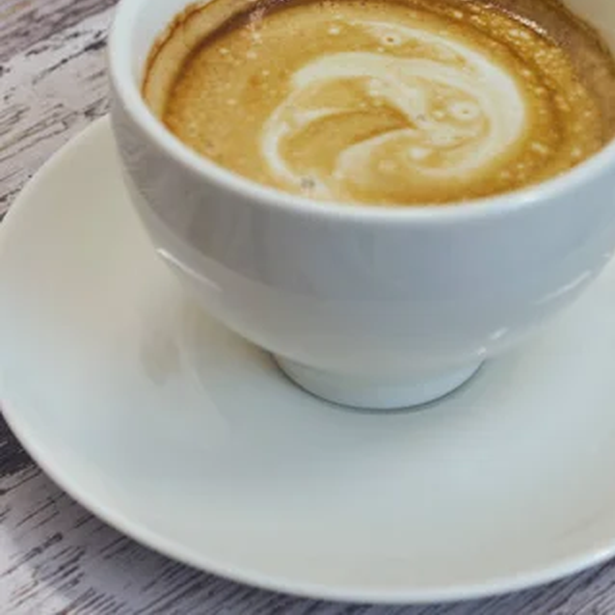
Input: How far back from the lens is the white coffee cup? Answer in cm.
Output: 40.1 centimetres
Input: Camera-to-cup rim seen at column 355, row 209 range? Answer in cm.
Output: 39.8 centimetres
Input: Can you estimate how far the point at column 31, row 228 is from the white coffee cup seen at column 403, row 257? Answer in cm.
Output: 10.0 centimetres
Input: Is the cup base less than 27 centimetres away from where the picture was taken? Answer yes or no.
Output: no
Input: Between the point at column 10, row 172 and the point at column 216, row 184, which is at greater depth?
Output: the point at column 10, row 172
